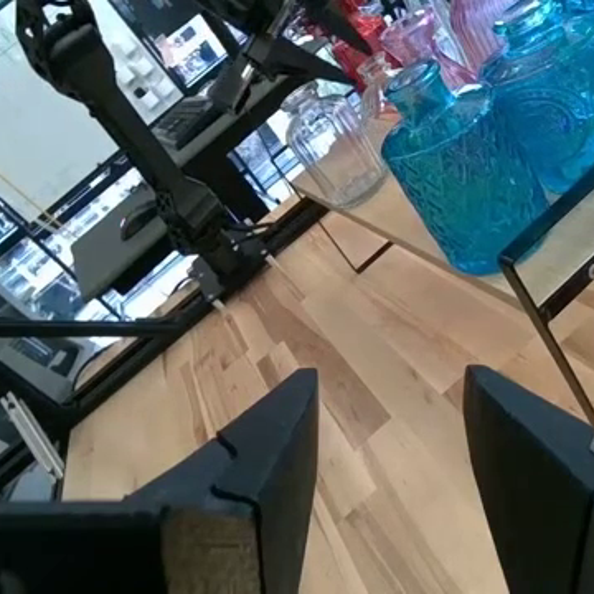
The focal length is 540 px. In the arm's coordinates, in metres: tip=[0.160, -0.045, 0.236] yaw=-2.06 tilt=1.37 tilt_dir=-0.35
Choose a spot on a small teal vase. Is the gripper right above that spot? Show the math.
Small teal vase: at (553, 76)
Where the gripper would land: below the image
Gap right in the image ≈ 0.083 m
Gap up in the image ≈ 0.182 m
Image right, in the arm's axes = (cos(yaw), sin(yaw)) = (cos(-2.06), sin(-2.06)) = (-0.470, -0.883)
Image up, in the arm's axes = (-sin(yaw), cos(yaw)) = (0.883, -0.470)
Move = gap right · image right + gap up · image up = 0.083 · (-0.470, -0.883) + 0.182 · (0.883, -0.470) = (0.122, -0.159) m
New position = tip + move = (0.160, -0.045) + (0.122, -0.159) = (0.282, -0.204) m
Distance to move = √(0.122² + (-0.159)²) = 0.200 m
Lined up (within 0.02 m)? 0.200 ≥ 0.02, so no
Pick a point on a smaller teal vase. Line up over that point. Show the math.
Smaller teal vase: at (461, 170)
Where the gripper would land: below the image
Gap right in the image ≈ 0.028 m
Gap up in the image ≈ 0.167 m
Image right, in the arm's axes = (cos(yaw), sin(yaw)) = (cos(-2.06), sin(-2.06)) = (-0.470, -0.883)
Image up, in the arm's axes = (-sin(yaw), cos(yaw)) = (0.883, -0.470)
Move = gap right · image right + gap up · image up = 0.028 · (-0.470, -0.883) + 0.167 · (0.883, -0.470) = (0.134, -0.103) m
New position = tip + move = (0.160, -0.045) + (0.134, -0.103) = (0.294, -0.148) m
Distance to move = √(0.134² + (-0.103)²) = 0.169 m
Lined up already (within 0.02 m)? 0.169 ≥ 0.02, so no
